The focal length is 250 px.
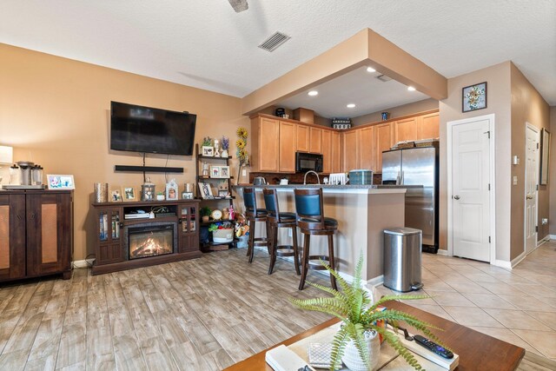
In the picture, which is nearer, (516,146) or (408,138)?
(516,146)

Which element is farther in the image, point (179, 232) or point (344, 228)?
point (179, 232)

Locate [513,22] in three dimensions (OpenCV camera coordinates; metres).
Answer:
(2.45, -1.70, 2.64)

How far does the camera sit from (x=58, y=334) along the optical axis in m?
1.90

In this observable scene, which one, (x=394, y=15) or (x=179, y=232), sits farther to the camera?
(x=179, y=232)

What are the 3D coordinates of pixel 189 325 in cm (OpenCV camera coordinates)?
(-71, 113, 204)

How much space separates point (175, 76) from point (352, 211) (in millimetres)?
3423

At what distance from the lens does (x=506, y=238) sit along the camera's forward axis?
3.41 meters

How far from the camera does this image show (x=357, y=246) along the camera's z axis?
2840mm

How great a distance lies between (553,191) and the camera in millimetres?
5195

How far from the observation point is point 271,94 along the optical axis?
421cm

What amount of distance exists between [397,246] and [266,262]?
182 centimetres

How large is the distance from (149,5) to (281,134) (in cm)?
320

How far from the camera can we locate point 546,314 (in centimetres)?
220

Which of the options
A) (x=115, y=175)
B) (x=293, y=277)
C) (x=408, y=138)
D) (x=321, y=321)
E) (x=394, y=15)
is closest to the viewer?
(x=321, y=321)

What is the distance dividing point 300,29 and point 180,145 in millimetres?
2574

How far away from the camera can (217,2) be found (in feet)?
7.89

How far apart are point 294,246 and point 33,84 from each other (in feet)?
12.9

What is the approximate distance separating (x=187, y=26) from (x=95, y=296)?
2.99 meters

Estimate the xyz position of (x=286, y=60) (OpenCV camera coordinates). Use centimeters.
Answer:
(11, -172, 349)

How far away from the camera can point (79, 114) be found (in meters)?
3.56

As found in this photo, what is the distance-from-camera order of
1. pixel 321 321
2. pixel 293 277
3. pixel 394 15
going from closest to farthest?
pixel 321 321 → pixel 394 15 → pixel 293 277

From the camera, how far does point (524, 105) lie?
3824 millimetres
